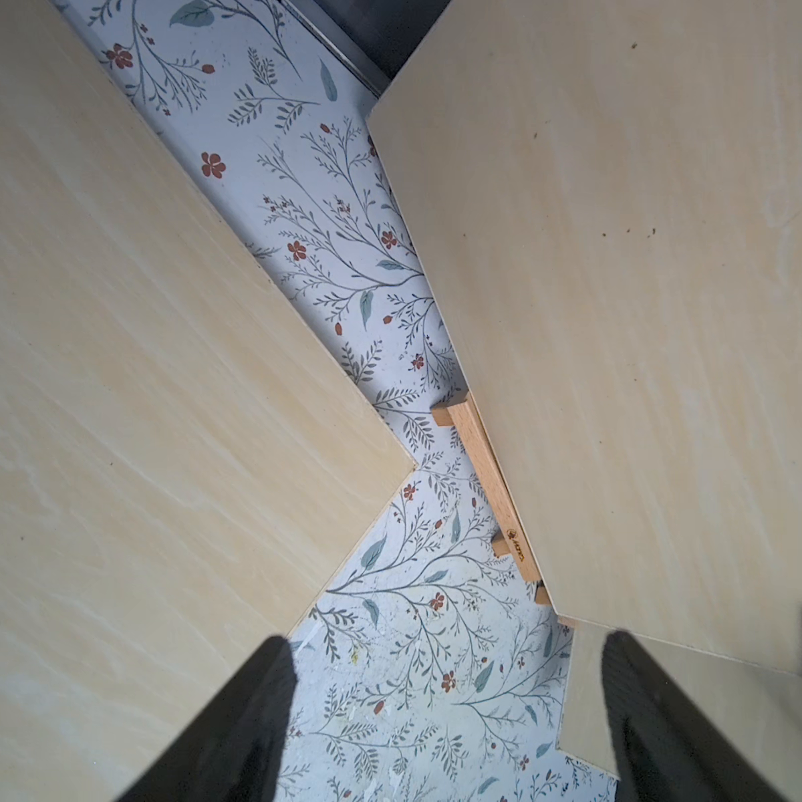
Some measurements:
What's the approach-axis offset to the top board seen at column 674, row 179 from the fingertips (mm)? 178 mm or so.
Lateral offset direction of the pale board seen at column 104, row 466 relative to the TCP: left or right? It's left for the pale board seen at column 104, row 466.
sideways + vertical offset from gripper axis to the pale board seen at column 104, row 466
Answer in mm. It's 176 mm left and 46 mm down.
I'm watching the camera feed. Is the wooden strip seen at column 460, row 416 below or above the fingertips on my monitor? In the frame, the wooden strip seen at column 460, row 416 is above the fingertips.
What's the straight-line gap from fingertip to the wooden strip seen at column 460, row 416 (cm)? It measures 29.0 cm.
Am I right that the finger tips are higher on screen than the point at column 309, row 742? Yes.
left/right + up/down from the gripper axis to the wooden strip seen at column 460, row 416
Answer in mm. Go 14 mm right and 95 mm down.
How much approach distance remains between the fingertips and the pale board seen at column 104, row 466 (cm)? The pale board seen at column 104, row 466: 13.2 cm.
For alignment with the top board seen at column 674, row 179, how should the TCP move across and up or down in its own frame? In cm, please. Go 11.2 cm right and 7.9 cm up.
